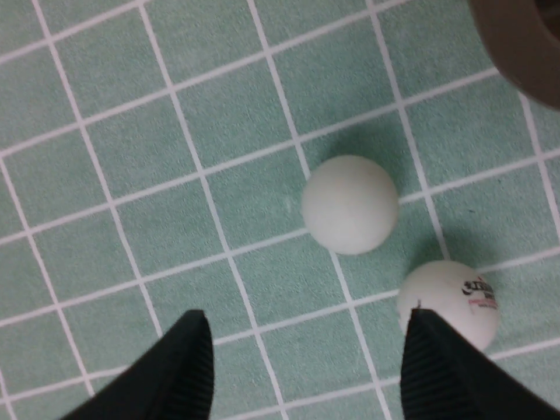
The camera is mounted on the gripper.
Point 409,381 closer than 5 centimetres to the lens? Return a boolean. false
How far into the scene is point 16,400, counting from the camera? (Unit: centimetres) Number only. 27.9
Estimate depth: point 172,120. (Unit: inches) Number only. 9.5
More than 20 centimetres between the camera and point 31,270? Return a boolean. true
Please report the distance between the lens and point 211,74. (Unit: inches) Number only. 9.2
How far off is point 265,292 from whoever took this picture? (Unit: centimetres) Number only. 24.7
